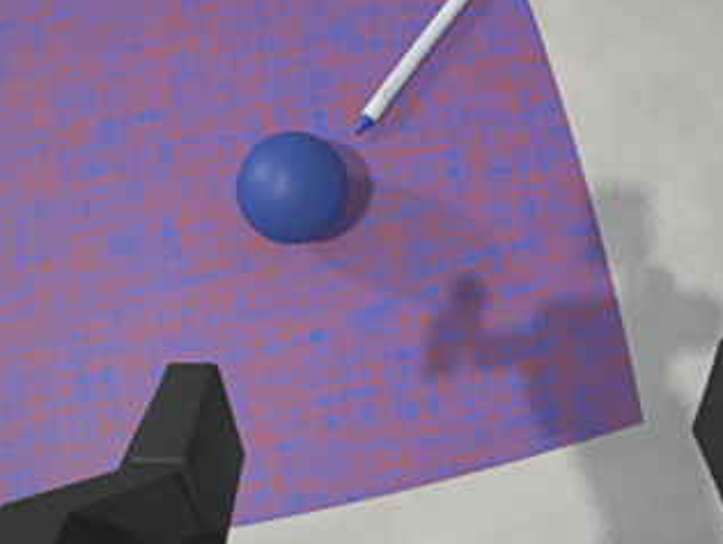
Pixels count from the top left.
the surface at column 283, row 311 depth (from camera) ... 0.339 metres
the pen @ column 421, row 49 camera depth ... 0.355 metres
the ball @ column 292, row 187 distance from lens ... 0.291 metres
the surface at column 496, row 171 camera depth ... 0.356 metres
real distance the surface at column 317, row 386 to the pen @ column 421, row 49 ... 0.197 metres
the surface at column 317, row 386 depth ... 0.334 metres
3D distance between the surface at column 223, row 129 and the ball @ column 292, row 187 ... 0.086 metres
